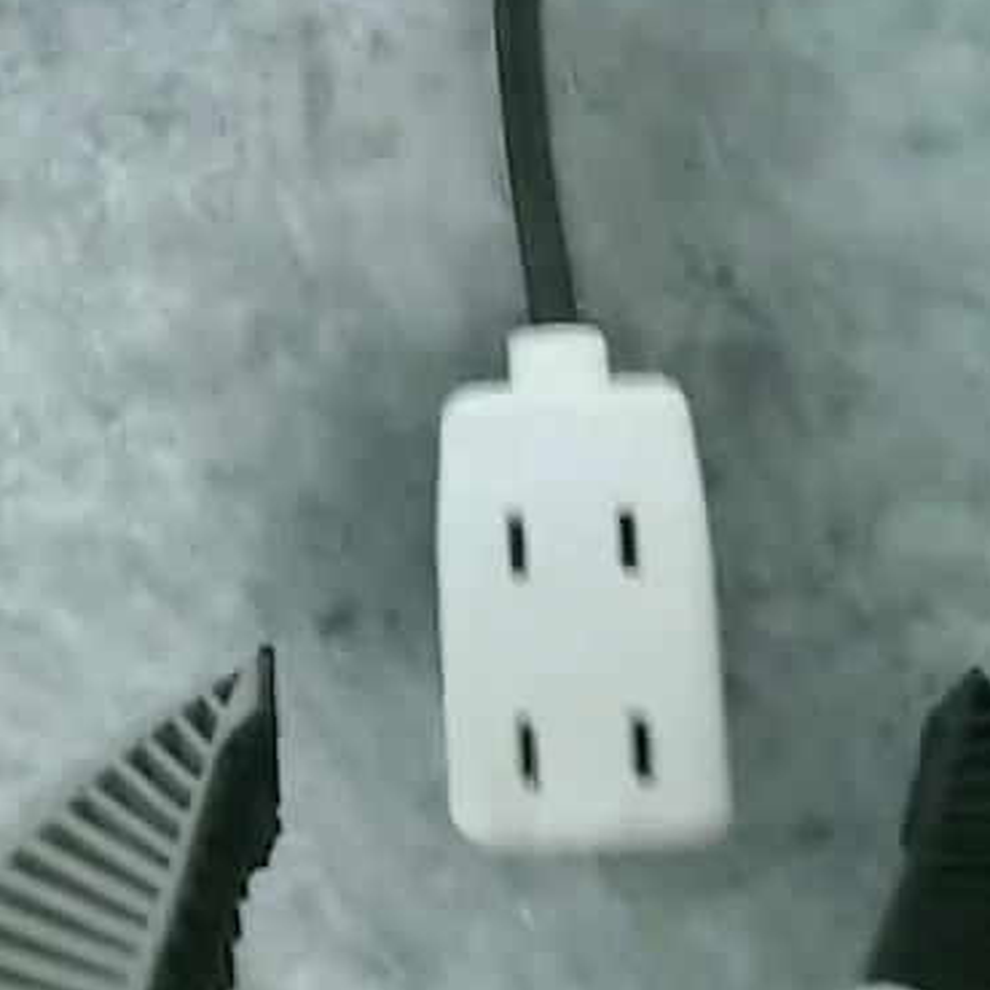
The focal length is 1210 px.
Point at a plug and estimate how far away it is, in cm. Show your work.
Location: (575, 562)
Opposite edges: (560, 325), (593, 850)
Span in the image = √((593 − 560)² + (850 − 325)²) = 526 px
True span ≈ 5.9 cm
Depth = focal length × true span / span in the image = 1210 × 5.9 / 526 = 13.6 cm
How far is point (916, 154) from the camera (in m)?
0.15
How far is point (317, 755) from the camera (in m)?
0.15
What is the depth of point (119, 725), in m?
0.16
